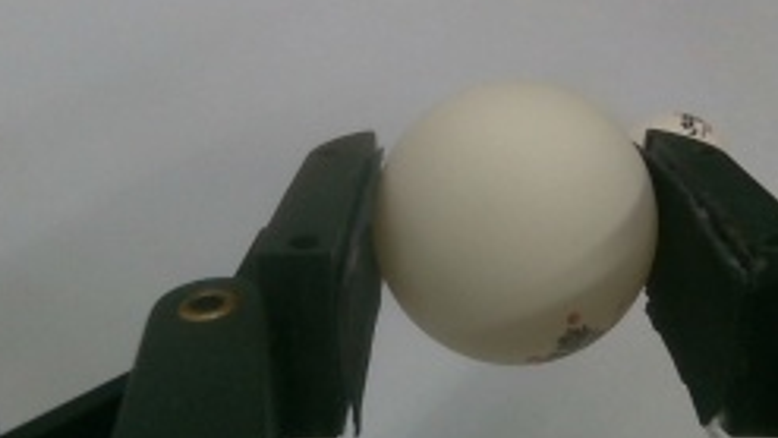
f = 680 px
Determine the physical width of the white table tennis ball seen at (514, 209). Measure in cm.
Close to 3.3 cm.
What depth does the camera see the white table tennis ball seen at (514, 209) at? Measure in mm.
The white table tennis ball seen at (514, 209) sits about 68 mm away.
